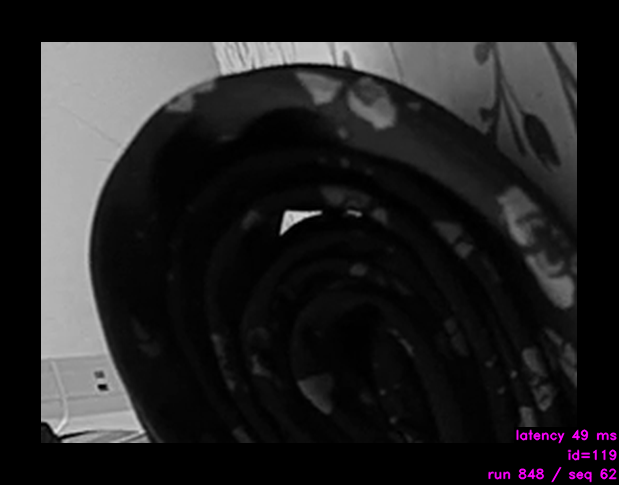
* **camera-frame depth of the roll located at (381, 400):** 7.9 cm
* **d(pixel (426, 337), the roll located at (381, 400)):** 1.0 cm
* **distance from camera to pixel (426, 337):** 7.4 cm
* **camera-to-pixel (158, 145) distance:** 7.6 cm
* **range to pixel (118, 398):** 51.4 cm
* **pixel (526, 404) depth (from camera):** 6.6 cm
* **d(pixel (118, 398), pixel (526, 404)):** 48.8 cm
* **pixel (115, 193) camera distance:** 7.8 cm
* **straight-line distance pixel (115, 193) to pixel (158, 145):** 0.8 cm
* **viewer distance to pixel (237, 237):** 8.0 cm
